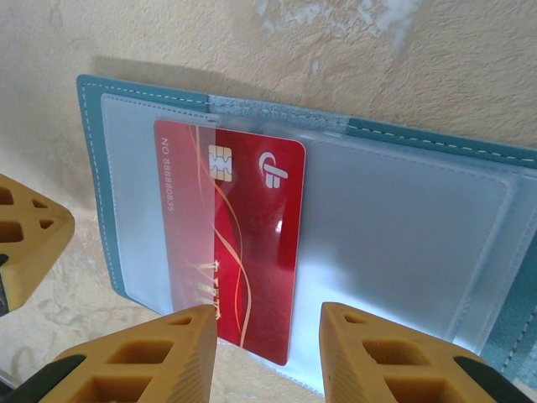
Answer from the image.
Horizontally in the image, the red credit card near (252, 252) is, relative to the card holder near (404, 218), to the left.
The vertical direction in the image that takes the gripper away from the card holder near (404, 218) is down.
